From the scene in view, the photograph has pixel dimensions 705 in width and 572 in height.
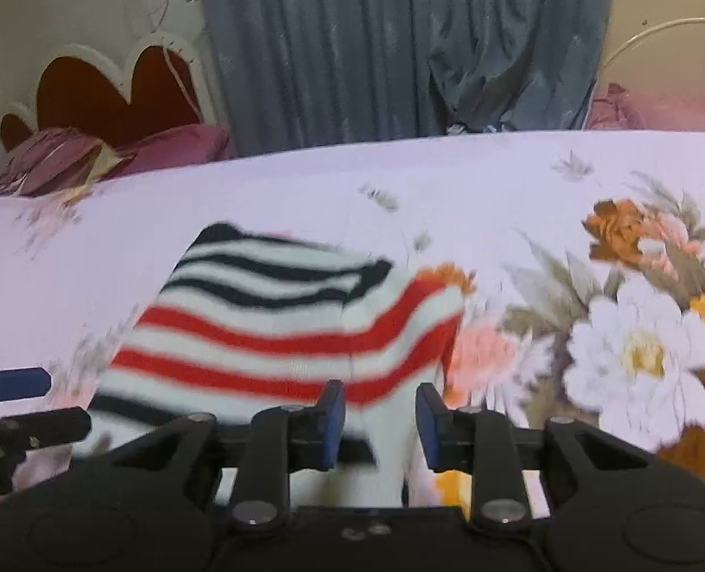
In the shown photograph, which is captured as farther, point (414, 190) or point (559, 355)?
point (414, 190)

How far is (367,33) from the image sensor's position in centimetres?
127.5

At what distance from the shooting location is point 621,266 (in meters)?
0.304

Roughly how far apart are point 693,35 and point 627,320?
1.676 meters

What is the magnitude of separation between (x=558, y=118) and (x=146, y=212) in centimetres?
128.3

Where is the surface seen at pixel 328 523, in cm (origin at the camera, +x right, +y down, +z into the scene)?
(-0.4, 3.5, 5.6)

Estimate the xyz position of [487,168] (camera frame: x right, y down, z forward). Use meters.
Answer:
(0.150, -0.134, 0.448)

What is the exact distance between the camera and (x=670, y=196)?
1.173ft

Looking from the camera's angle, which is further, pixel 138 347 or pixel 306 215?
pixel 306 215

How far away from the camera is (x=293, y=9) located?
4.068 feet

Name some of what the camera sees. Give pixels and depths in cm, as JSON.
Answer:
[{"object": "red scalloped headboard", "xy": [107, 94], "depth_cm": 151.0}, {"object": "sheet", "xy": [646, 179], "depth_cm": 38.7}]

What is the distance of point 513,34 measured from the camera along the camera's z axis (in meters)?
1.089

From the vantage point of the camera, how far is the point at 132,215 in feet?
1.662

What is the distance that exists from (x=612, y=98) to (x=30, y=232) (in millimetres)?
1750

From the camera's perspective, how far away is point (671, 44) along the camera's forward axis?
3.516ft

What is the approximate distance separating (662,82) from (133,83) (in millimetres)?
2163

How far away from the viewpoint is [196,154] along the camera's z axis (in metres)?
1.430
